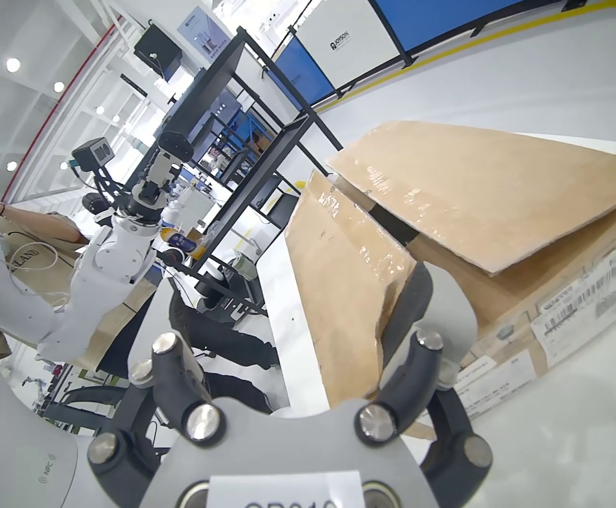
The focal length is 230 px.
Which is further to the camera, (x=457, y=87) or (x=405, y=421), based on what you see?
(x=457, y=87)

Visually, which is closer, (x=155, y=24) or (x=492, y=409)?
(x=492, y=409)

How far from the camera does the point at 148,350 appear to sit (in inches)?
3.25

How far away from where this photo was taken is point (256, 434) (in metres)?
0.06

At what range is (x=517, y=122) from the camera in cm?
103.4

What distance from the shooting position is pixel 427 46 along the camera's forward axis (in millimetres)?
2063

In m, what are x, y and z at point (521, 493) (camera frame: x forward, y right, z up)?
(0.171, 0.188, -0.197)

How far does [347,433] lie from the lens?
0.182 feet

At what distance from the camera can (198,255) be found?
91.0cm

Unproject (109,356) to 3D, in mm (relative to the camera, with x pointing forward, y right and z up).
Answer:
(695, -584, -297)

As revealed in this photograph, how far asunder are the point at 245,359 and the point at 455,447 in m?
1.22

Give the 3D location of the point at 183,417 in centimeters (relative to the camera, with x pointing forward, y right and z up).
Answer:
(6.1, -3.1, -4.2)

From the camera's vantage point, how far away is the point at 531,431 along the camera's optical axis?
18.8 cm

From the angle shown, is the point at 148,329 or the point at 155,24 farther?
the point at 155,24

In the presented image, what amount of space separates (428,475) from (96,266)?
21.43 inches

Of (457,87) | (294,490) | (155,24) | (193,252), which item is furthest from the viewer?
(155,24)

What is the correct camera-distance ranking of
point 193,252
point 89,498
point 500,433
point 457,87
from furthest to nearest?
point 457,87 → point 193,252 → point 89,498 → point 500,433

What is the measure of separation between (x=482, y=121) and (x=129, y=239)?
1.72 meters

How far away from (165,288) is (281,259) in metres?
0.60

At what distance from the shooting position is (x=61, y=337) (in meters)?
0.44

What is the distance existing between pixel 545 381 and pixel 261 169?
3.320 feet

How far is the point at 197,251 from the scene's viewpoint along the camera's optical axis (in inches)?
35.82

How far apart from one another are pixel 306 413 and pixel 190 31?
187.29 inches
